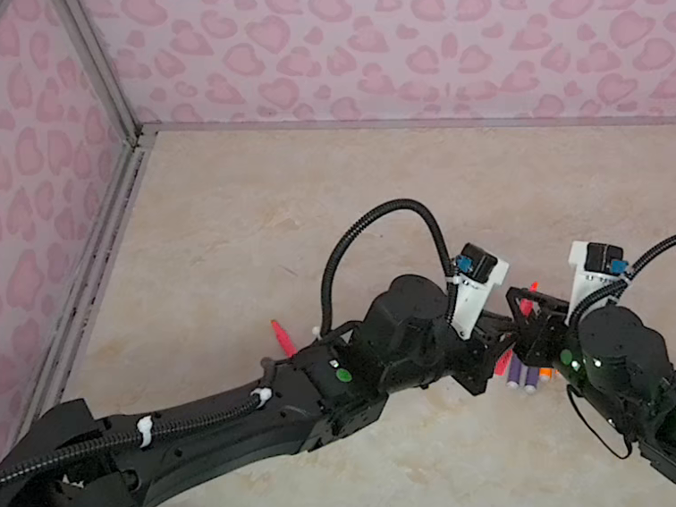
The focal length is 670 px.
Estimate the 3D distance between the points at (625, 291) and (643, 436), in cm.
14.5
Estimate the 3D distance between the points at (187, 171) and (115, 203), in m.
0.133
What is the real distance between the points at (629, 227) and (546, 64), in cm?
31.6
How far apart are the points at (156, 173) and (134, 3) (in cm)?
29.5
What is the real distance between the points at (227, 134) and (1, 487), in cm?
87.4
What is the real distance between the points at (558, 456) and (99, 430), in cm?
59.4
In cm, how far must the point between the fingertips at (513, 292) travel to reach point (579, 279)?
10.9
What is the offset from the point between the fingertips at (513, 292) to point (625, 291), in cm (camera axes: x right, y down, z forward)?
9.7, -2.0, -10.9
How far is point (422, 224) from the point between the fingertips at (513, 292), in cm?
19.6
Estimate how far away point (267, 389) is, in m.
0.553
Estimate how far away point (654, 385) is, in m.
0.582
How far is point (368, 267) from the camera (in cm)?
104.3
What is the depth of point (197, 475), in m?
0.496
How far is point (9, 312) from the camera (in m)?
0.924
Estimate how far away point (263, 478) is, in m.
0.844
